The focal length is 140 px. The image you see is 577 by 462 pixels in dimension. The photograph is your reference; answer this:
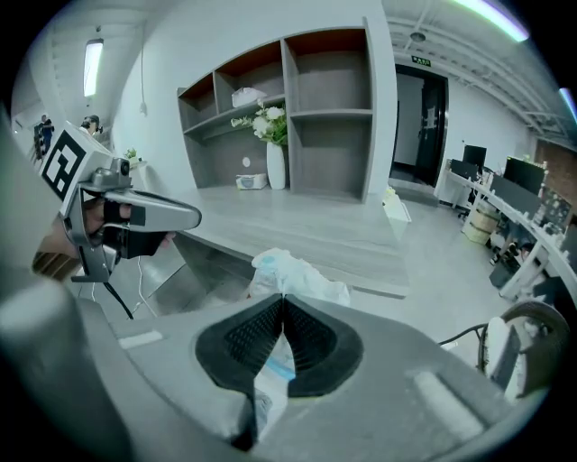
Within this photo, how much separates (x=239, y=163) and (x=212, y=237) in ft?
1.687

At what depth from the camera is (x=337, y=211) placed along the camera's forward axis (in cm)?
36.6

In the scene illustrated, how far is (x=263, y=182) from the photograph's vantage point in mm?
596

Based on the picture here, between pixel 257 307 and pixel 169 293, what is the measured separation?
105.5 cm

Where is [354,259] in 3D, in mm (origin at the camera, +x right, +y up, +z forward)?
(118, -51, 219)

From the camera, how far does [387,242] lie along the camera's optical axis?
0.245 m

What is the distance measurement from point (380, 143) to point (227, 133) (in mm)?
686

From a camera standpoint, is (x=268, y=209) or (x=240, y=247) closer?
(x=240, y=247)

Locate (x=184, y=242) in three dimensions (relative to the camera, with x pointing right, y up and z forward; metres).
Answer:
(-0.627, -0.074, 0.722)

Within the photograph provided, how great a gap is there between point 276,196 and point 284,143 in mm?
208

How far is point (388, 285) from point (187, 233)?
1.539 ft

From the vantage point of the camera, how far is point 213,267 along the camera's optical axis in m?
0.927

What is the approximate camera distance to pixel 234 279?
0.999m

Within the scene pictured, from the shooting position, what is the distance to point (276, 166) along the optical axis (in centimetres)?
50.6

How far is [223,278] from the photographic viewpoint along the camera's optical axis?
1.013m

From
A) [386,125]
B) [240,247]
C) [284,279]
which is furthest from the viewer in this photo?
[386,125]

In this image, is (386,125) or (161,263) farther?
(161,263)

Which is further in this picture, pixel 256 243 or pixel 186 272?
pixel 186 272

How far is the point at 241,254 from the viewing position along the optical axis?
0.257 meters

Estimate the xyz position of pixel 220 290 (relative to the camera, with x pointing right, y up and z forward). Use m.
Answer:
(-0.498, -0.451, 0.922)

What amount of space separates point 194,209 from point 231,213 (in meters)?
0.277

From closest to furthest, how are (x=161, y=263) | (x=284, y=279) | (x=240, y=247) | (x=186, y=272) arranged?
1. (x=284, y=279)
2. (x=240, y=247)
3. (x=161, y=263)
4. (x=186, y=272)

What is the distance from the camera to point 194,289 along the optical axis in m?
0.846
